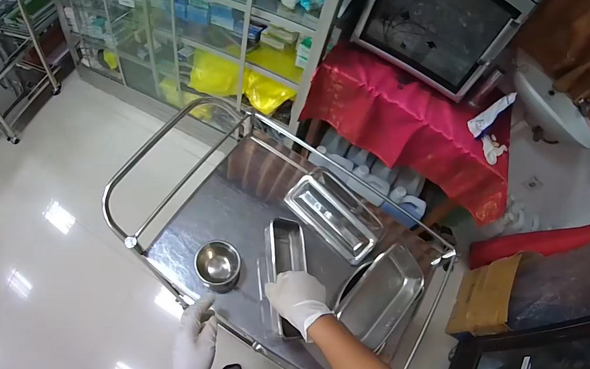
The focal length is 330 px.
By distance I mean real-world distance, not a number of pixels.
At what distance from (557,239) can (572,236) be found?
0.483ft

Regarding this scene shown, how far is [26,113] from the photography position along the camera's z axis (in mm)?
1575

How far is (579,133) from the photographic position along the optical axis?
873mm

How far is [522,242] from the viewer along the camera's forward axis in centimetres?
146.9

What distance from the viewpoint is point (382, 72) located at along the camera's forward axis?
40.16 inches

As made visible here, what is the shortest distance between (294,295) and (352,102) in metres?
0.740

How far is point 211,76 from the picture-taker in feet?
4.384

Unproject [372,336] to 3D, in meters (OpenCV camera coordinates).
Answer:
(0.152, 0.293, 0.587)

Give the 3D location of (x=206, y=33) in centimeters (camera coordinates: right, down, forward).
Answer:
(-39.2, -68.8, 134.9)

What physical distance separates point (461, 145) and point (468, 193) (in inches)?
8.56

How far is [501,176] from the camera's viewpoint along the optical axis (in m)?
0.932

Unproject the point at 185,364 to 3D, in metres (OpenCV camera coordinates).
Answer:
(-0.160, 0.251, 0.405)

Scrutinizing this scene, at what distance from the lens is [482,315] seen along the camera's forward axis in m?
1.184

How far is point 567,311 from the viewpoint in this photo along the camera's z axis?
2.954 feet

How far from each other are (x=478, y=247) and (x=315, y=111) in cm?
111.3

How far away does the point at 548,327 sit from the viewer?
93.8cm
